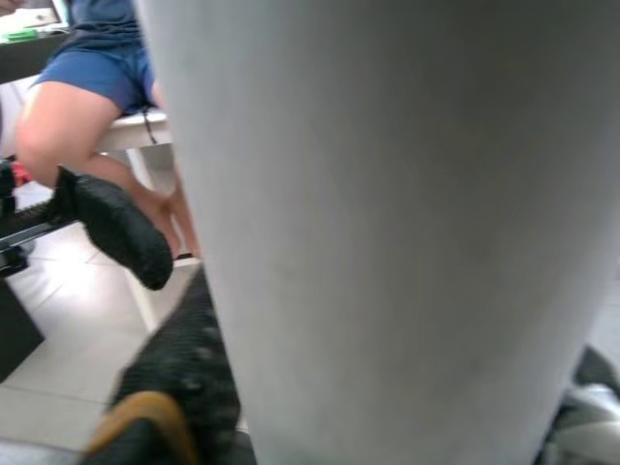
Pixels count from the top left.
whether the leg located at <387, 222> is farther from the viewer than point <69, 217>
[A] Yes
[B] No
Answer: B
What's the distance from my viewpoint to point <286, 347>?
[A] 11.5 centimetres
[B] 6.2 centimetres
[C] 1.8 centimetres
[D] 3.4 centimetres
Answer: B
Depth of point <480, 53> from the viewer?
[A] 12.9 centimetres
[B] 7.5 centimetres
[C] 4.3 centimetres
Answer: C
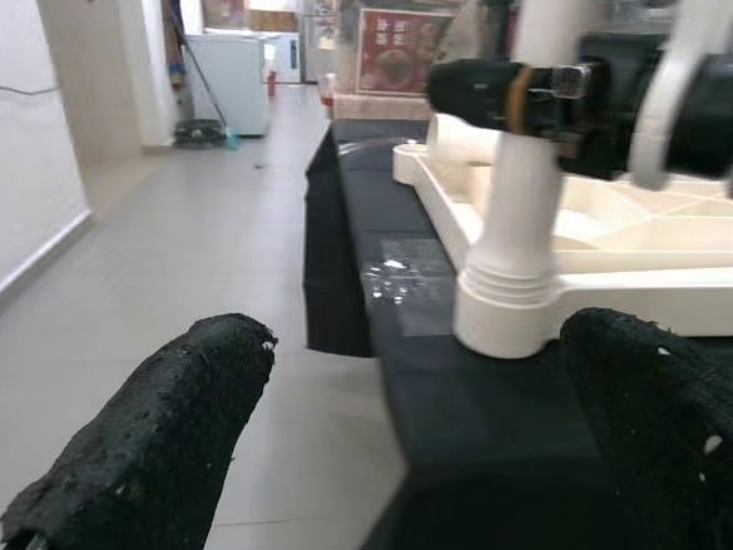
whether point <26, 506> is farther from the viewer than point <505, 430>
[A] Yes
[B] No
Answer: B
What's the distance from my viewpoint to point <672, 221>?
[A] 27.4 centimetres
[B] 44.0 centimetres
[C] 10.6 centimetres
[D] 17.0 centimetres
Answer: B
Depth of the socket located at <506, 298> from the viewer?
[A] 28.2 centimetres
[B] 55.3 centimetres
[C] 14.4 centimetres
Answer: A
